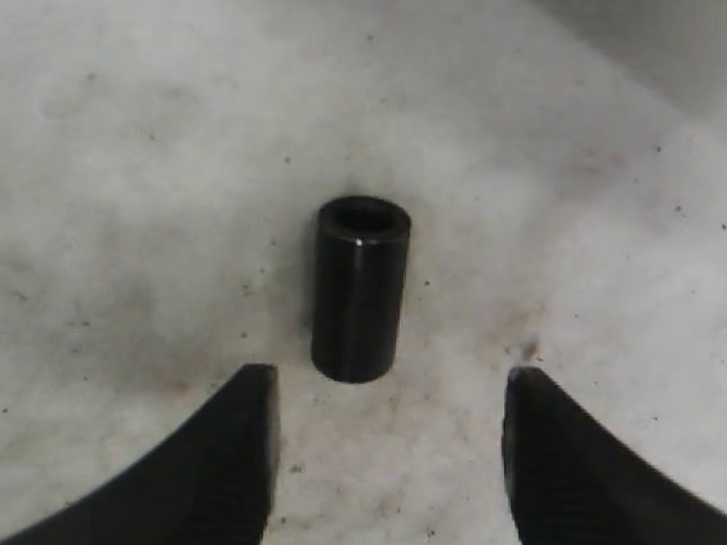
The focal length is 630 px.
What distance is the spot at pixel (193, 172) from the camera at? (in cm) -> about 11.6 cm
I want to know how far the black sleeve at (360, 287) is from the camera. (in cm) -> about 12.0 cm
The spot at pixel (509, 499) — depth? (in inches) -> about 4.6 in
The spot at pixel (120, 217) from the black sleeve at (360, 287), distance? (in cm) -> about 4.6 cm
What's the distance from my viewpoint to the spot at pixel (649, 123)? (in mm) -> about 141 mm
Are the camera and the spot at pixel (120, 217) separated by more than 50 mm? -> yep
